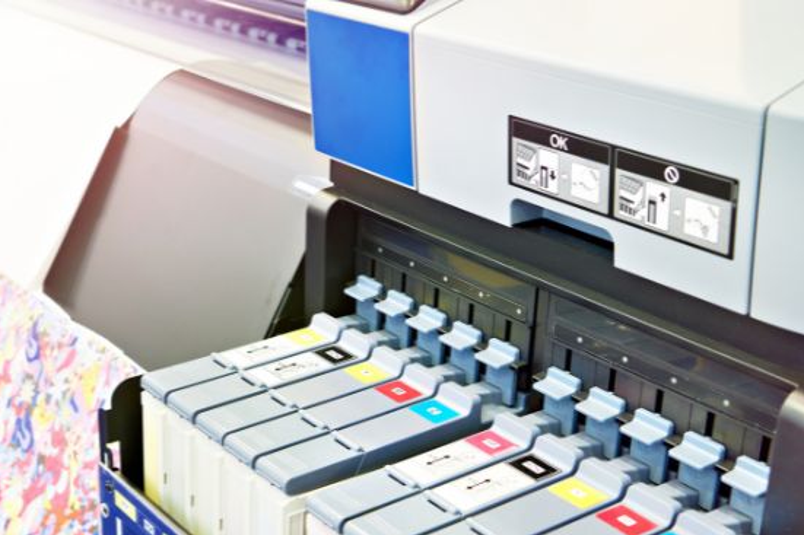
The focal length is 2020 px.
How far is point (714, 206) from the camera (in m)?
1.219
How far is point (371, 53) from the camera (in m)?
1.462
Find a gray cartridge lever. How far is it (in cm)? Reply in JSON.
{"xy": [749, 489], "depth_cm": 128.9}
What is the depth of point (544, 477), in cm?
139.2
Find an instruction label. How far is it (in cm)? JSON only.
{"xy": [625, 184], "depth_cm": 127.5}
